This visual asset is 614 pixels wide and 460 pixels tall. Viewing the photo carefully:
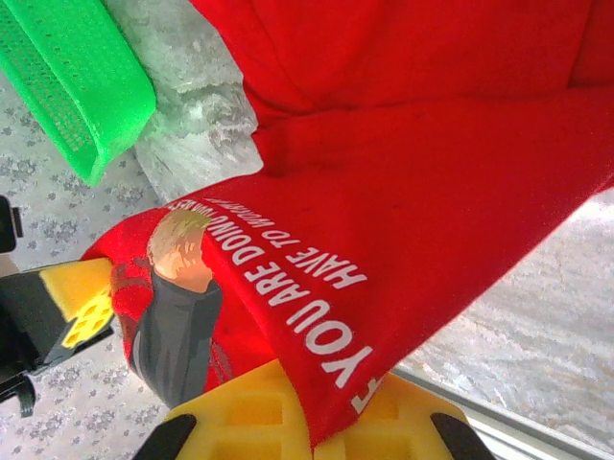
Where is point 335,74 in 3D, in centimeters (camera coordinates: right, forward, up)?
(1.7, 23.2, 9.7)

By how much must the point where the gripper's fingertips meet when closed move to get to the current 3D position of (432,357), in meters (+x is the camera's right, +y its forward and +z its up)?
(0.115, 0.256, -0.084)

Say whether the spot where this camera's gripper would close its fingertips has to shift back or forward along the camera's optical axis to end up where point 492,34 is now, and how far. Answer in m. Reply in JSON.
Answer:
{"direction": "forward", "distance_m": 0.073}

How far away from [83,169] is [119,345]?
0.344 metres

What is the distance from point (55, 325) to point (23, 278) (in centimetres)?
3.4

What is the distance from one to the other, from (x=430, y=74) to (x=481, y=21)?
33 mm

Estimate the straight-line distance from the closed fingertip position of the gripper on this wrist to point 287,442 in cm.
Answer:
3.8

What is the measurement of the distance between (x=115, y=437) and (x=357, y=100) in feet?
2.631

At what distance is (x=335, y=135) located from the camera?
0.233 meters

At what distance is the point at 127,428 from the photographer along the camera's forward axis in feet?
2.417

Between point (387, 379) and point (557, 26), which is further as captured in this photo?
point (557, 26)

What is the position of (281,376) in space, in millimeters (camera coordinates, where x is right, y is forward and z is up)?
(-6, 77, -30)

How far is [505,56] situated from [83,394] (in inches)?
31.89

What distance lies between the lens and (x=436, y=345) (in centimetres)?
33.6

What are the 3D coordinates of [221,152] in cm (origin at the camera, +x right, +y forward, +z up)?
(-9.9, 42.7, 8.9)

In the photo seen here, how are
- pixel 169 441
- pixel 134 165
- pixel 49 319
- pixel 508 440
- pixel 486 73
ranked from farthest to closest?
pixel 134 165 → pixel 508 440 → pixel 49 319 → pixel 486 73 → pixel 169 441

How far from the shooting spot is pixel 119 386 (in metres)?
0.720

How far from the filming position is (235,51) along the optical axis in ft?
0.904

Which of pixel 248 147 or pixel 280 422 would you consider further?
pixel 248 147

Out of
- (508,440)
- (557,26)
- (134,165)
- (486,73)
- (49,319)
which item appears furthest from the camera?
(134,165)

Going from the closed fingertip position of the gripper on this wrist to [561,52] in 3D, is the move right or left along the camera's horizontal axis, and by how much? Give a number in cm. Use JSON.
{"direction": "right", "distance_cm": 10.4}

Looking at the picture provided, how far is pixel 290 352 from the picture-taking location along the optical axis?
6.9 centimetres

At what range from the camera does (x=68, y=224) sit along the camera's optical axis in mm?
648

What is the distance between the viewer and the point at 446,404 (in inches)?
2.58

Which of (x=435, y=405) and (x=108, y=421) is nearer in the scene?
(x=435, y=405)

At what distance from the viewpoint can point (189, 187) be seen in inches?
21.77

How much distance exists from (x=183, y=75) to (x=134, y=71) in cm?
8.5
